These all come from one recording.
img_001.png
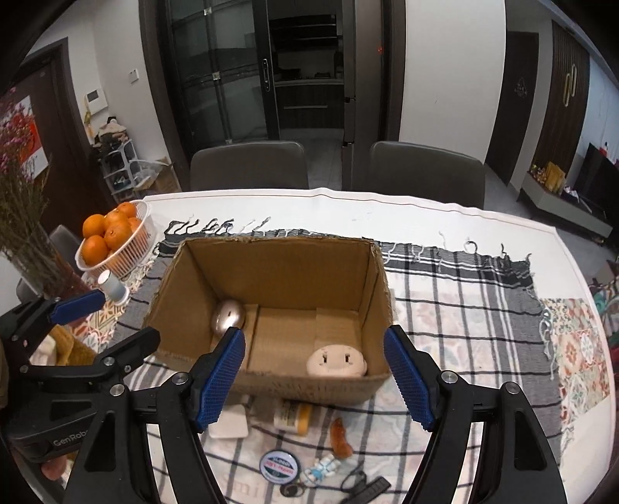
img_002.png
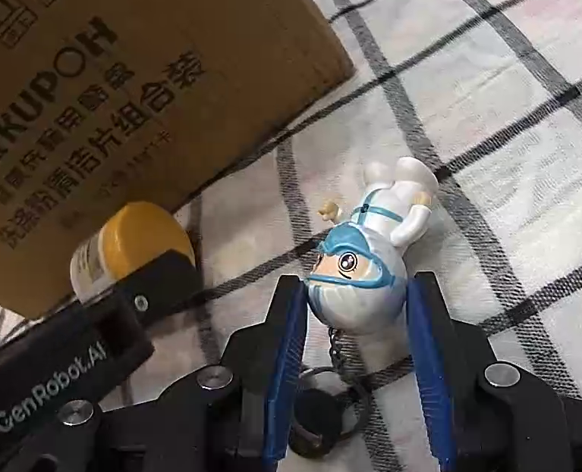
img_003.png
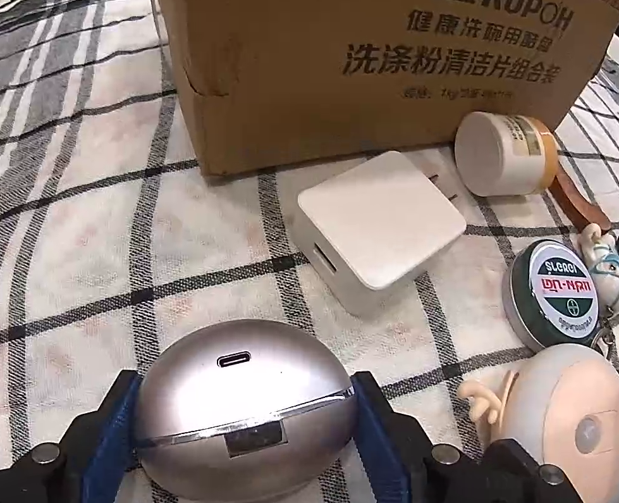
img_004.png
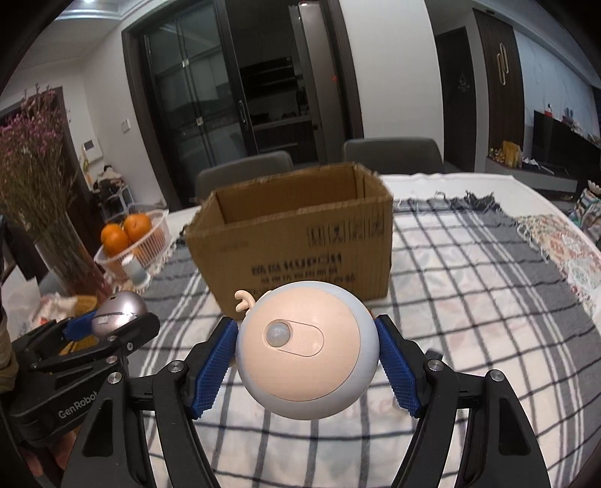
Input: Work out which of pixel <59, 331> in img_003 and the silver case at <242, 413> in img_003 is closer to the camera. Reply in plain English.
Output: It looks like the silver case at <242, 413> in img_003 is nearer.
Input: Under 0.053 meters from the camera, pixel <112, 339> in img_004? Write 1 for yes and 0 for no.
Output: 0
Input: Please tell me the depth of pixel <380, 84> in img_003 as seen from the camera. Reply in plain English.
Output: Maybe 0.140 meters.
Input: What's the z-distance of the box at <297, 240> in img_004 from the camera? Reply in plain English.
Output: Roughly 0.237 meters.
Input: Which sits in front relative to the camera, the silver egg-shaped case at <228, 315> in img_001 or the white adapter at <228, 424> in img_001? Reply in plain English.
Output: The white adapter is in front.
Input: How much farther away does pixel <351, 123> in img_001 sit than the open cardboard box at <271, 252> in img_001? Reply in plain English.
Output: About 1.082 meters further away.
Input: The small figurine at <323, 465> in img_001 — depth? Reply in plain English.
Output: Approximately 0.207 meters.
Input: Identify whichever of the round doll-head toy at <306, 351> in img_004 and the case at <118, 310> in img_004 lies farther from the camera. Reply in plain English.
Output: The case is more distant.
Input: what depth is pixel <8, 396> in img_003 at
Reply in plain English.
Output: About 0.099 meters from the camera.
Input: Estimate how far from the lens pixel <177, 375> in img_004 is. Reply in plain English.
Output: Around 0.066 meters.
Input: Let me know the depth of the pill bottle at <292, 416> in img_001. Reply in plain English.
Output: Roughly 0.232 meters.
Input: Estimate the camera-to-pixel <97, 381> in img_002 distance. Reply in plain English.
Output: It's roughly 0.091 meters from the lens.
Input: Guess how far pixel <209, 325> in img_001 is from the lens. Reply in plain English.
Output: Close to 0.327 meters.
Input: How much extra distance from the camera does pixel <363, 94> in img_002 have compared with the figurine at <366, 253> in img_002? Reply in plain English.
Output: Around 0.074 meters, I think.
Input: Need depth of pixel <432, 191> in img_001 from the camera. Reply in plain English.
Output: Somewhere near 0.585 meters.
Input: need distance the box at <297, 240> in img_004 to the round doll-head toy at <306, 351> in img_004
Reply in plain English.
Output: Straight line: 0.160 meters.
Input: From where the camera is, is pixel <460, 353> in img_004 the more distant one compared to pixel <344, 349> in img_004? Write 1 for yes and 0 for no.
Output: 1
